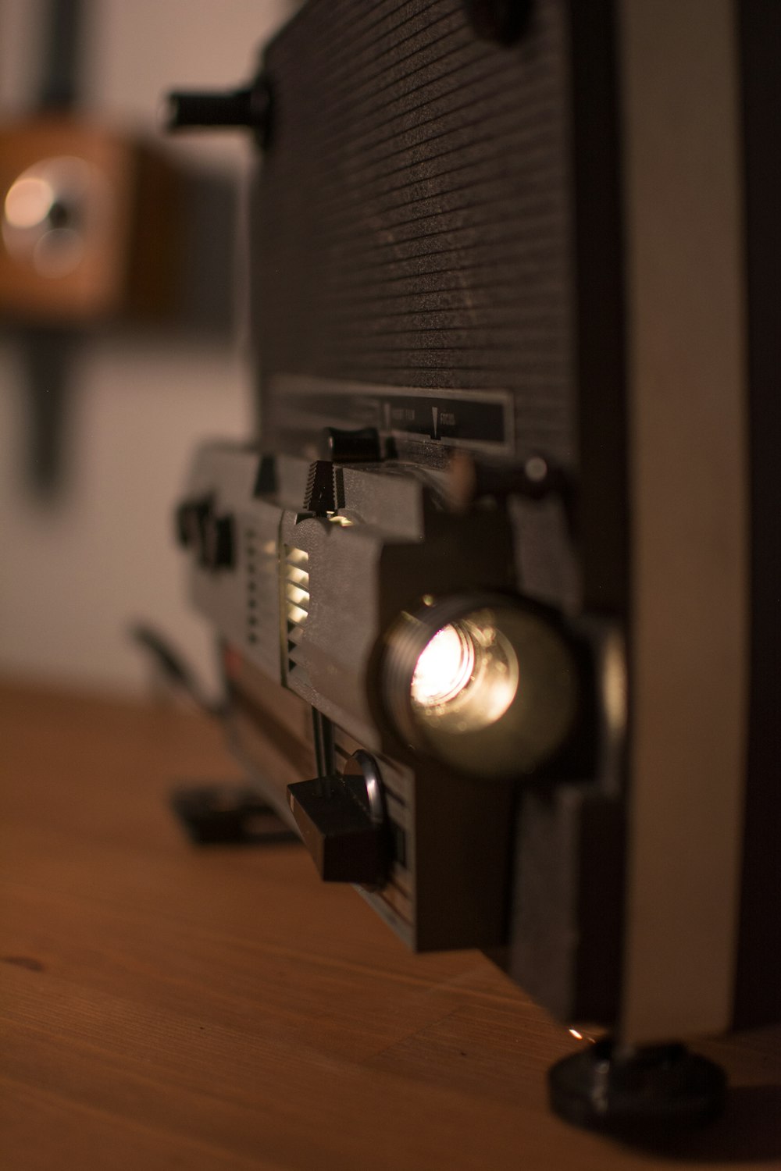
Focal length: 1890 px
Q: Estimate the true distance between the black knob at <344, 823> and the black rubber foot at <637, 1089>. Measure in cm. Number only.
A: 7
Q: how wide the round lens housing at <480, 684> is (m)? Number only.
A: 0.03
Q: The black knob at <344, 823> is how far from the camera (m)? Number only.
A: 0.37
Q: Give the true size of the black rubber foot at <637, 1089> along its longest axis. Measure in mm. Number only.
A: 32
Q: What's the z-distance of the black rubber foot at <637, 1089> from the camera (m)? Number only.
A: 0.35
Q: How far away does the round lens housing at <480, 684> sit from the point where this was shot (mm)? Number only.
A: 341
